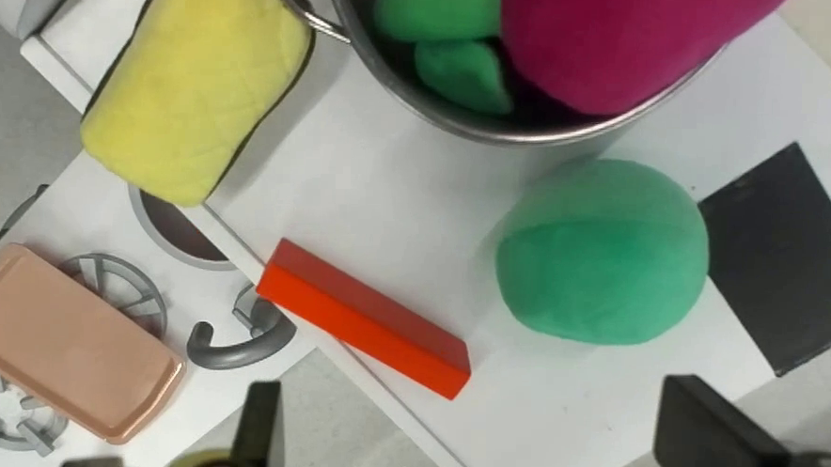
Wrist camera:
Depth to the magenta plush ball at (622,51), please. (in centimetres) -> 17.4 centimetres
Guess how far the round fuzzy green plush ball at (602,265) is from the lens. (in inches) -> 8.5 inches
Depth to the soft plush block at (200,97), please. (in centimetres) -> 21.1 centimetres
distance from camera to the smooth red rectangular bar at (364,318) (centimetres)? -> 26.2 centimetres
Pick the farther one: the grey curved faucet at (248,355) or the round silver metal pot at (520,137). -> The grey curved faucet
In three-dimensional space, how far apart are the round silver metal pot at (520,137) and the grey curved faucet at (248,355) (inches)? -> 15.2 inches
